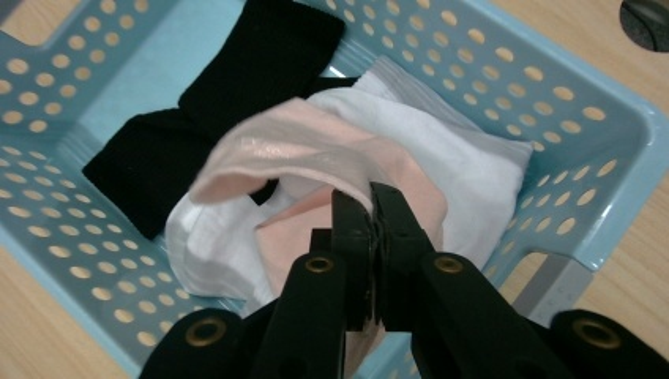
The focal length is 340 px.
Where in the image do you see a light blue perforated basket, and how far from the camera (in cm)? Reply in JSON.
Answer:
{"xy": [543, 95], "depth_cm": 15.6}

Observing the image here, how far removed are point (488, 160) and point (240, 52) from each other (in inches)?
6.72

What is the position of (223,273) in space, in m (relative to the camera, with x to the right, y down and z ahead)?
(-0.068, 0.052, 0.212)

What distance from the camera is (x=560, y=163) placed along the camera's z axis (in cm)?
18.1

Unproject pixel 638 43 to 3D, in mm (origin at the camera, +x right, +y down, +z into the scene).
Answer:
(193, -93, 216)

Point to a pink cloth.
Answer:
(316, 155)

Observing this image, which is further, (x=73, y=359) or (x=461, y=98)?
(x=73, y=359)

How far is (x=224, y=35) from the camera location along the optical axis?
9.56 inches

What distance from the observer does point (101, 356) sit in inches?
8.80

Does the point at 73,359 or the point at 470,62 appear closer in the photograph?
the point at 470,62

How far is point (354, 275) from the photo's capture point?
81 mm

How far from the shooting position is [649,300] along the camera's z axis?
0.198 meters

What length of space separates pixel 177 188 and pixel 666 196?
0.301m

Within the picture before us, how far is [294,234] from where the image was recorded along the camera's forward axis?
175 mm

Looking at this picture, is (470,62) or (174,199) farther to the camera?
(174,199)

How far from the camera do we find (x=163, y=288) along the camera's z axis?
0.193 metres

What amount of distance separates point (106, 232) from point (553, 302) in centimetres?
22.8

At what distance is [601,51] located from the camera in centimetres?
21.7

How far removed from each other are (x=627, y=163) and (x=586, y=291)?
0.105 metres
